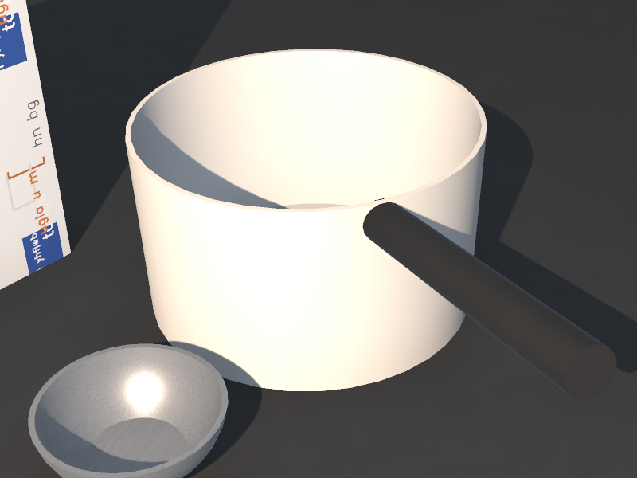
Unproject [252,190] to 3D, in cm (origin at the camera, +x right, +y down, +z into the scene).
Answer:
(-4.4, -3.3, 70.8)

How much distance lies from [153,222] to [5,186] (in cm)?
12.4

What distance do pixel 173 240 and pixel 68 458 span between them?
0.121 metres

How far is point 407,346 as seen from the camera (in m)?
0.568

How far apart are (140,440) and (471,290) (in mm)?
204

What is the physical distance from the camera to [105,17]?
104.3 cm

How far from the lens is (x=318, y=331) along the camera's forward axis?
542mm

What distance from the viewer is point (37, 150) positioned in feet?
2.078

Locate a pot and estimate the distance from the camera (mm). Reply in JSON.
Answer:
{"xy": [329, 262], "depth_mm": 518}

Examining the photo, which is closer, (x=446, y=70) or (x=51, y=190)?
(x=51, y=190)

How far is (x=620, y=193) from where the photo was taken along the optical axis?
2.408 feet

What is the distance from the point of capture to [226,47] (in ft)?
3.185

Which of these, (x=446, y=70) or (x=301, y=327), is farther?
(x=446, y=70)

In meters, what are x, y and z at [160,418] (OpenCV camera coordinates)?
(-0.082, 0.093, 0.544)

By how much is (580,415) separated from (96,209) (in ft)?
1.188

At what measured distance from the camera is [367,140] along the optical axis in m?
0.690

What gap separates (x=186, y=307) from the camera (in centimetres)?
56.6

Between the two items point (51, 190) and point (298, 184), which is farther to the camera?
point (298, 184)
